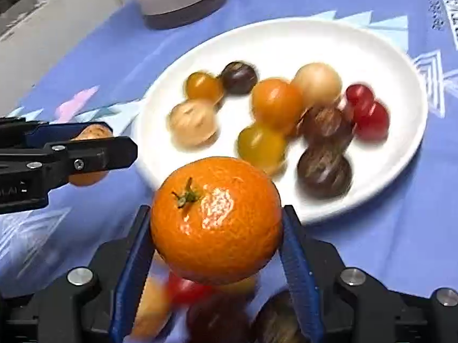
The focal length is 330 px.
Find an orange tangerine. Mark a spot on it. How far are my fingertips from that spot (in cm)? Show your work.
Where the fingertips would meet: at (217, 224), depth ≈ 12.9 cm
Orange tangerine: at (216, 218), depth ≈ 9.8 cm
Ahead = object depth - fingertip depth = 9.8 - 12.9 = -3.1 cm
Right of the fingertips ≈ -0.1 cm
Down from the fingertips ≈ -1.1 cm
Straight-line distance = √(ahead² + right² + down²) = √((-3.1)² + (-0.1)² + (-1.1)²) = 3.3 cm
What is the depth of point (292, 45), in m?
0.354
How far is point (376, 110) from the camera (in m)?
0.223
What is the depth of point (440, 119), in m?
0.240
